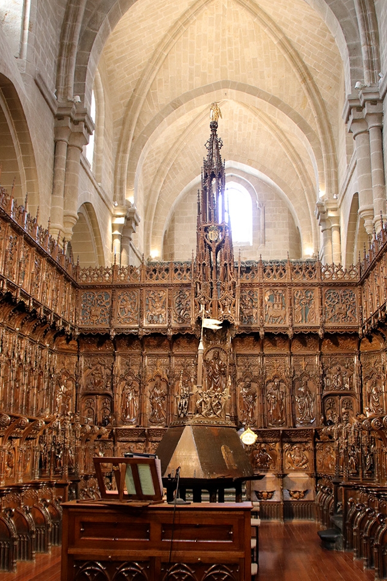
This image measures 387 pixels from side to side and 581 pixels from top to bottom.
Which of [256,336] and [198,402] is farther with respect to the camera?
[256,336]

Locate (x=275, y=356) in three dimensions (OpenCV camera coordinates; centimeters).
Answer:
(222, 179, 1636)

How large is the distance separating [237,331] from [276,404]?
88.2 inches

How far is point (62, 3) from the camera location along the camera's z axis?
17.6 m

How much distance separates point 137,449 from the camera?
1599 cm

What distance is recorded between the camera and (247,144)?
30700 millimetres

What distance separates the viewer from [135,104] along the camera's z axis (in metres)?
24.2

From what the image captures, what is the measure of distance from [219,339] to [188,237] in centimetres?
1668

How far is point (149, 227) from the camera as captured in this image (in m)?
29.7

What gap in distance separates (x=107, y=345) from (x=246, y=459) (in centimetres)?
1063

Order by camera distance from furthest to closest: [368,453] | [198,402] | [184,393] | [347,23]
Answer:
1. [347,23]
2. [184,393]
3. [368,453]
4. [198,402]

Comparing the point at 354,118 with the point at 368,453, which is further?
the point at 354,118

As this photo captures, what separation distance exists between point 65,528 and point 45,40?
15.1 meters

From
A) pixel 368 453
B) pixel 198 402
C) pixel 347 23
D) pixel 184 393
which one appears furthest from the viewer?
pixel 347 23

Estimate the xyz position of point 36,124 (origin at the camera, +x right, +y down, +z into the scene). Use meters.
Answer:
(-4.06, -4.28, 15.92)

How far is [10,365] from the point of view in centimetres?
1274

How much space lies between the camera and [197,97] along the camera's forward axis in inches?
1031

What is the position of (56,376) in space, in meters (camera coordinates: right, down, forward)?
(-3.61, 2.26, 15.91)

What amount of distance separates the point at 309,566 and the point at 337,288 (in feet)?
29.4

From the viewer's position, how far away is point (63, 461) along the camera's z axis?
463 inches

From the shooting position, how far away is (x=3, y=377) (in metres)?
12.3

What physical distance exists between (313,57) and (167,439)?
20.2 m
